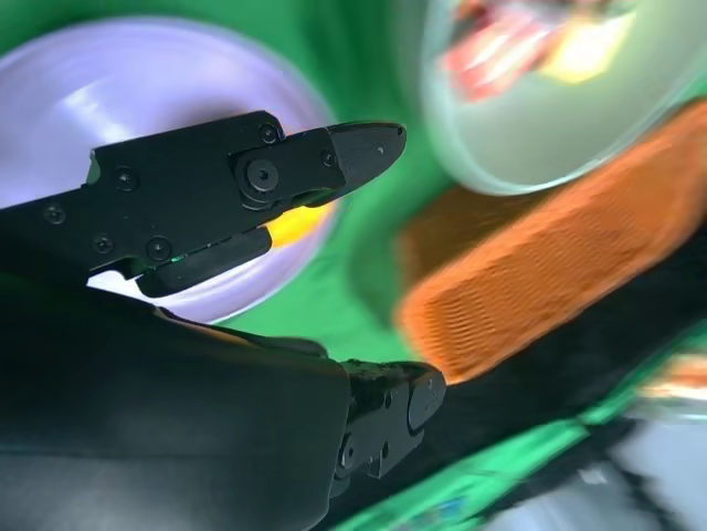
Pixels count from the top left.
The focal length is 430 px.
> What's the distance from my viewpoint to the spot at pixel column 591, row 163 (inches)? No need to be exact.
approximately 10 in
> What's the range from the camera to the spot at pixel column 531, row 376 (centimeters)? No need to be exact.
approximately 80 cm
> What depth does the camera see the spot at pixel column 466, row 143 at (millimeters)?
approximately 222 mm
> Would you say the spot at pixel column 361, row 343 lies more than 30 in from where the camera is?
nope
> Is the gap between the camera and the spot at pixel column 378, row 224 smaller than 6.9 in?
nope
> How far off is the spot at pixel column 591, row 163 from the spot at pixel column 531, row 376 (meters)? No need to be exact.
approximately 0.65 m
